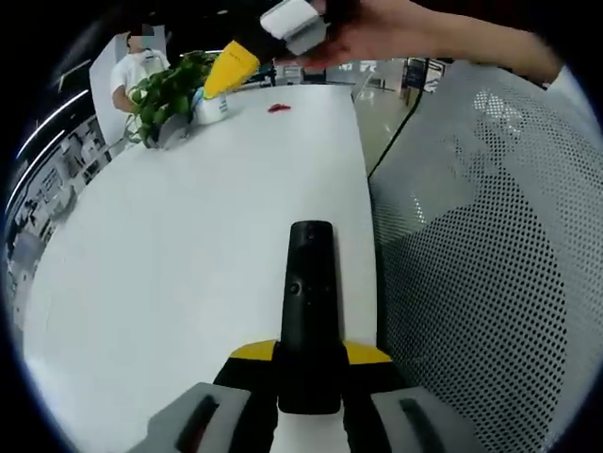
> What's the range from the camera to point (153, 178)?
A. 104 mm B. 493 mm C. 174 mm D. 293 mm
D
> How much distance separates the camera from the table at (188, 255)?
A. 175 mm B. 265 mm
A
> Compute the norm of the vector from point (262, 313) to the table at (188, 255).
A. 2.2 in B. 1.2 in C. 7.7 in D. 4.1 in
D
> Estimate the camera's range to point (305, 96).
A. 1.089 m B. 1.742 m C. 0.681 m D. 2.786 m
C
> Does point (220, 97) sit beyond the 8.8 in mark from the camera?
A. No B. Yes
B
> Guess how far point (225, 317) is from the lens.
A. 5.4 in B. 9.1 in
A
